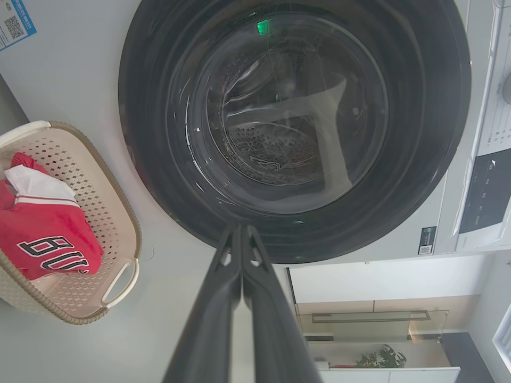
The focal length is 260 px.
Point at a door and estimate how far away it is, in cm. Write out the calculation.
Position in the image: (150, 107)
Edges: (123, 132), (462, 132)
Apparent span = 462 - 123 = 339 px
Physical span ≈ 44.1 cm
Depth = focal length * physical span / apparent span = 260 * 44.1 / 339 = 33.8 cm
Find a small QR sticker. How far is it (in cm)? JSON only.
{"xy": [427, 240], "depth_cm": 41.7}
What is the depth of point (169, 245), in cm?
53.5
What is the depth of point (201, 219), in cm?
43.6
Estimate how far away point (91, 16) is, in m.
0.330
